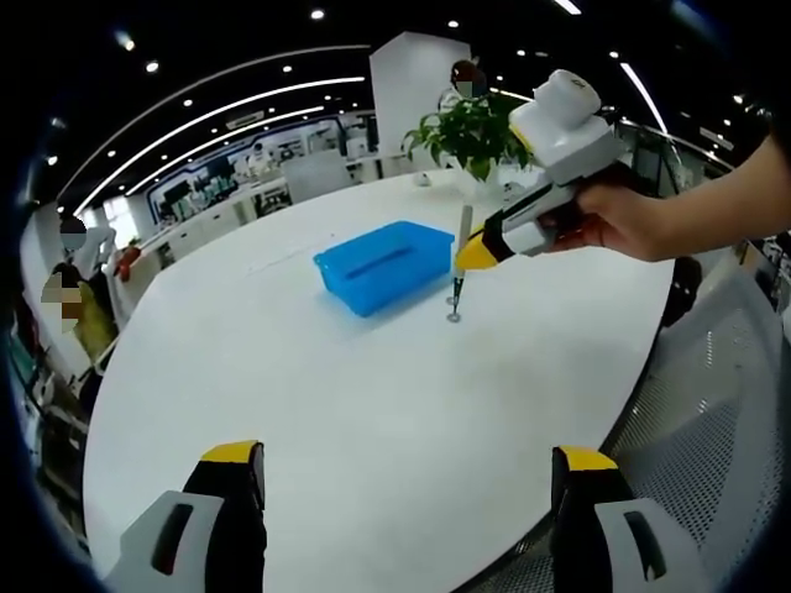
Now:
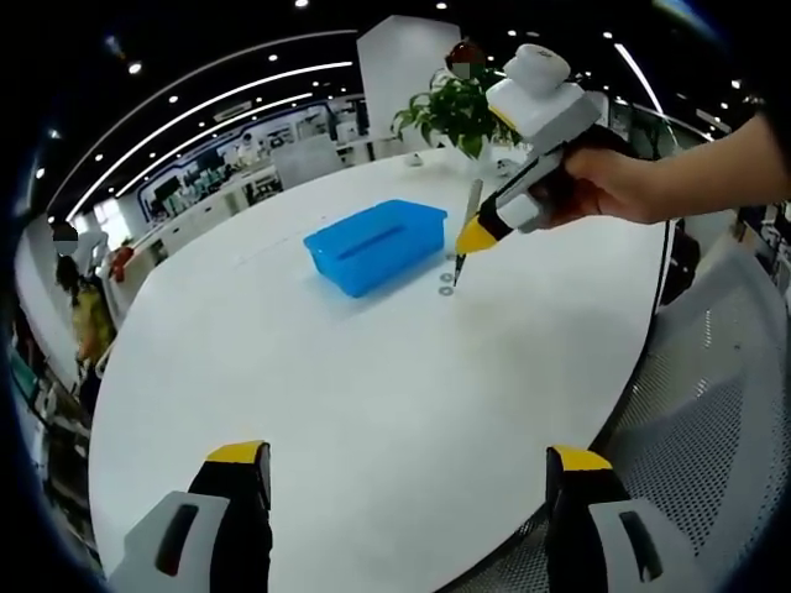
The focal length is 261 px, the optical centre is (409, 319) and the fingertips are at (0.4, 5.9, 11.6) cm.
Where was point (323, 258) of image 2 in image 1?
[331, 276]
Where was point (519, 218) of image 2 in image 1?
[524, 244]
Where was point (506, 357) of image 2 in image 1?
[509, 381]
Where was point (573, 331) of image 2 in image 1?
[577, 358]
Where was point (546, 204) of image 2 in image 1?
[551, 232]
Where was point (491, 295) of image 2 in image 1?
[497, 321]
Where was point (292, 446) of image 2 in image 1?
[292, 453]
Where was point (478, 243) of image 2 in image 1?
[479, 262]
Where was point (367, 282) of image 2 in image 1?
[375, 302]
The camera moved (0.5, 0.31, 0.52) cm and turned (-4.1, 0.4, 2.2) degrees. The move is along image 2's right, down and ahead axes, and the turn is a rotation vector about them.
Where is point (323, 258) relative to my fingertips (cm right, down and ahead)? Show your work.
In image 1: (331, 276)
Lens distortion: small
Without the rotation = (331, 276) rotated by (4.1, -0.4, -2.2) degrees = (326, 260)
Parallax in x = 326 − 323 = 3 px, too small to triangulate
Depth ≈ 29.2 cm
Right of the camera ≈ -10.3 cm
Down from the camera ≈ -7.3 cm
From the fingertips = (right, down, depth) − fingertips = (-10.3, -7.3, 29.2) − (0.4, 5.9, 11.6) = (-10.7, -13.2, 17.6) cm
Is that point where the fingertips would close? no
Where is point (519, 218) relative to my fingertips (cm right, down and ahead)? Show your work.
In image 1: (524, 244)
Lens distortion: too large to triangulate
Depth ≈ 17.2 cm
Right of the camera ≈ 8.2 cm
Down from the camera ≈ -7.6 cm
From the fingertips = (right, down, depth) − fingertips = (8.2, -7.6, 17.2) − (0.4, 5.9, 11.6) = (7.8, -13.5, 5.6) cm
Is that point where the fingertips would close? no
